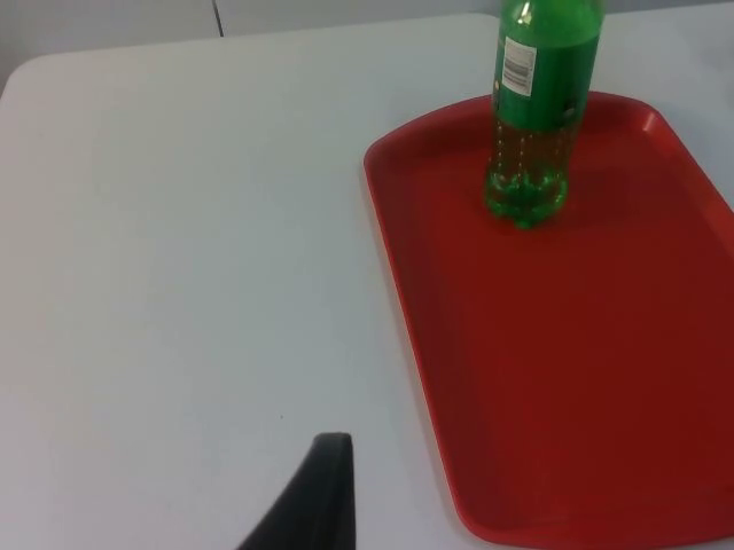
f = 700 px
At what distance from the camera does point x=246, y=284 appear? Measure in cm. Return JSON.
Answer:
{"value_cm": 51.3}
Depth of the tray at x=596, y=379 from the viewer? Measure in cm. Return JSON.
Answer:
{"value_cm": 45.0}
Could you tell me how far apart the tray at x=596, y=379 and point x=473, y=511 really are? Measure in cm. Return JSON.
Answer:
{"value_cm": 12.4}
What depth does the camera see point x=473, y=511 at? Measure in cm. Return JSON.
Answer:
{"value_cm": 39.2}
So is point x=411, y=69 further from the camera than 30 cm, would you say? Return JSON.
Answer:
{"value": true}
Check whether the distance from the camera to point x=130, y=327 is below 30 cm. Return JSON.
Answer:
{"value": false}
